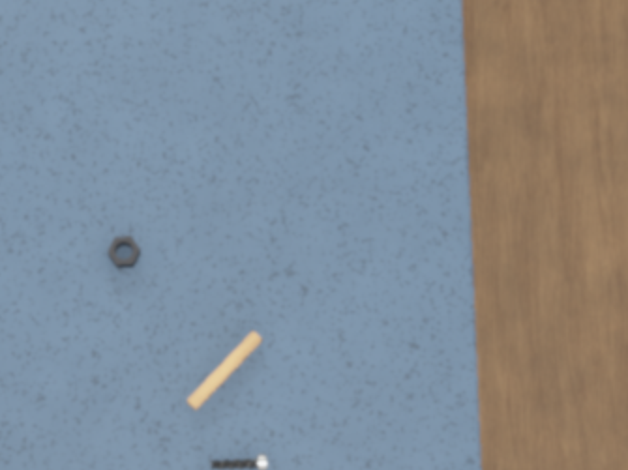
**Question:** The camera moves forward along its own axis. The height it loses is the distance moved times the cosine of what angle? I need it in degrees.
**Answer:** 17 deg.

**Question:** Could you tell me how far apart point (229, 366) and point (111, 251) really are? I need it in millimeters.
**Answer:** 111 mm.

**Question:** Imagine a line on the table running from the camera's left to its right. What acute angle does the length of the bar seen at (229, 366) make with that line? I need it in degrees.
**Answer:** 48 deg.

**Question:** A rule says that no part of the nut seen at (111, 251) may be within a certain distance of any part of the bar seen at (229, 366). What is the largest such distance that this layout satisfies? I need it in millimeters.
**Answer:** 90 mm.

